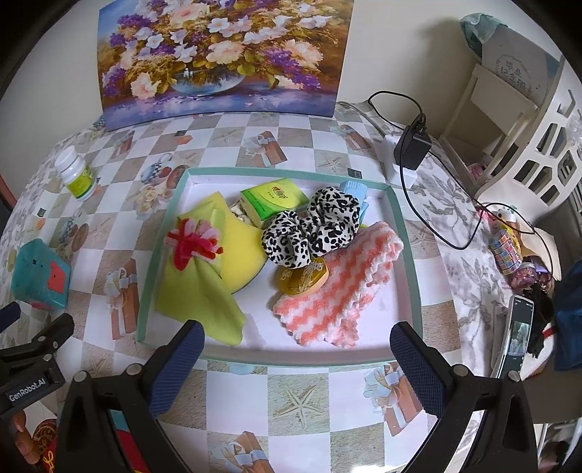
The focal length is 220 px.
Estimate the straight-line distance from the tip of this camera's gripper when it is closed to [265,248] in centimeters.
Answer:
8.8

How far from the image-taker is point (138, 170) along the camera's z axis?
0.307 m

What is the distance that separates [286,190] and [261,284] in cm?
10.8

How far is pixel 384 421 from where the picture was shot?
0.597 feet

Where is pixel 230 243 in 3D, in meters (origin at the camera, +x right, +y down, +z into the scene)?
(-0.063, -0.012, 0.211)

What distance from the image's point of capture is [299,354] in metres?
0.211

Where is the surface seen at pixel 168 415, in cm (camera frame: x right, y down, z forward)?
(-13.3, 16.7, 16.2)

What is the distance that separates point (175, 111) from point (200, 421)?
1.891 ft

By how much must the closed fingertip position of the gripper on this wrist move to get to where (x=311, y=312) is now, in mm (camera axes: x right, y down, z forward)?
(16, 19, 88)

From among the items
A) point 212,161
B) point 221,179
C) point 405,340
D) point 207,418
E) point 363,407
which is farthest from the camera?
point 212,161

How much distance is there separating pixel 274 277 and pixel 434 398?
20.3cm

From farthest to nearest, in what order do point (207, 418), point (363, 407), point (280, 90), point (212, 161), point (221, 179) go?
point (280, 90) → point (212, 161) → point (221, 179) → point (363, 407) → point (207, 418)

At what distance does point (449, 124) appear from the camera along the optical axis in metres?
0.453

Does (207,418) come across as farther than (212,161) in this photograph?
No

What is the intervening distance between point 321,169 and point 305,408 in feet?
1.073

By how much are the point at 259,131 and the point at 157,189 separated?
21.1 centimetres

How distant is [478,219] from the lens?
34.7cm

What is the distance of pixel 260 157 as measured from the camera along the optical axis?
1.094 feet

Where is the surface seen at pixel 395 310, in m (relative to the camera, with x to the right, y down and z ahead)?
(0.119, 0.064, 0.242)

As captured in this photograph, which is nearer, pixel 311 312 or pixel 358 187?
pixel 311 312

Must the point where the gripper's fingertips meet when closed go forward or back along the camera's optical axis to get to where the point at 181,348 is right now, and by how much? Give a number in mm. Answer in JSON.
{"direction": "back", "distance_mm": 49}

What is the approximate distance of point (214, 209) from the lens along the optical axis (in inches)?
8.12

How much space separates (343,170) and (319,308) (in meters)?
0.235

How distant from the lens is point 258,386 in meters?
0.193

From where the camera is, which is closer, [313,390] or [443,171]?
[313,390]

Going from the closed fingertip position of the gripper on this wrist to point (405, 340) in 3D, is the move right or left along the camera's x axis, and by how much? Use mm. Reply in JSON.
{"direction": "right", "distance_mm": 49}

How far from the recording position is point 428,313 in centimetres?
24.7
